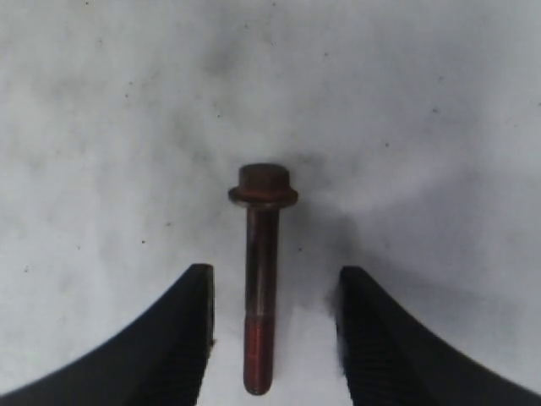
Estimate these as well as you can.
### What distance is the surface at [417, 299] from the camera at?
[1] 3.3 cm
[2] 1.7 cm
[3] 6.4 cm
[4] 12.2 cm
[4]

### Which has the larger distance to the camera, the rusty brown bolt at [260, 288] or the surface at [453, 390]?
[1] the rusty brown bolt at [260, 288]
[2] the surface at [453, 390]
[1]

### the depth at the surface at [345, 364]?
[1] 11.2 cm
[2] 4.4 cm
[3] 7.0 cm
[1]

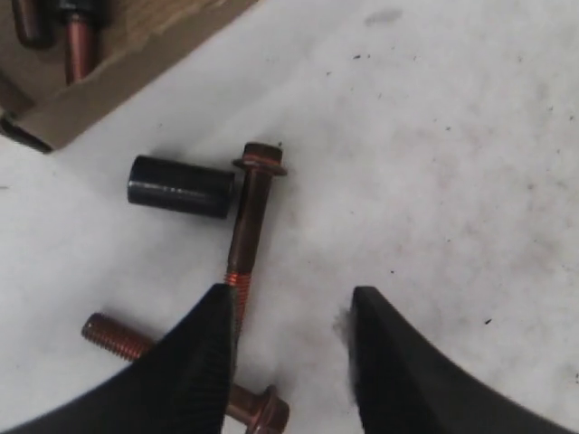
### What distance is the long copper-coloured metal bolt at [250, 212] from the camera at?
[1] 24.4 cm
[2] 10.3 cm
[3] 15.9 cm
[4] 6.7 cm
[3]

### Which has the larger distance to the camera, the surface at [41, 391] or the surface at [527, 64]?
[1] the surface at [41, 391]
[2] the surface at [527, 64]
[2]

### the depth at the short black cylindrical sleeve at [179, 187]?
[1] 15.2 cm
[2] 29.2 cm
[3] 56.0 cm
[1]

